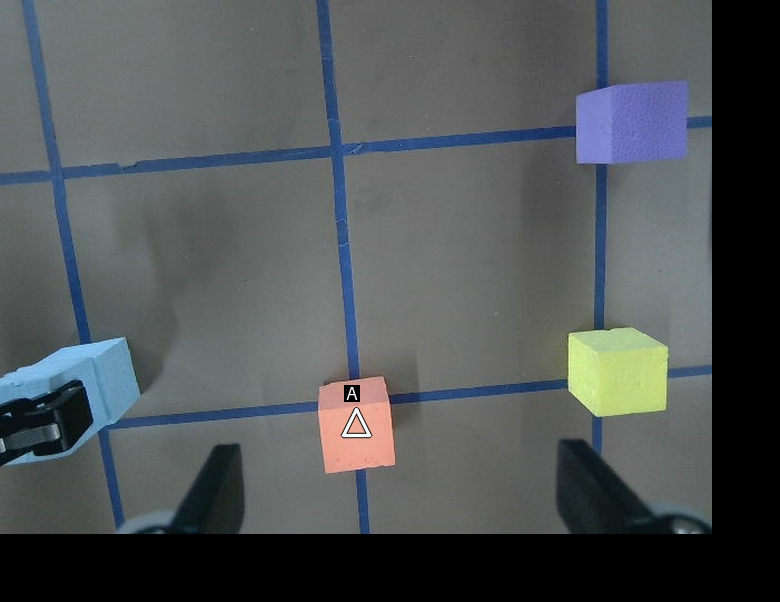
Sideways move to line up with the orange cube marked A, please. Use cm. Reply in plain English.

1.5 cm left, more or less.

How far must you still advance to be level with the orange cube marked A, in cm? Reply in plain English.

27.1 cm forward.

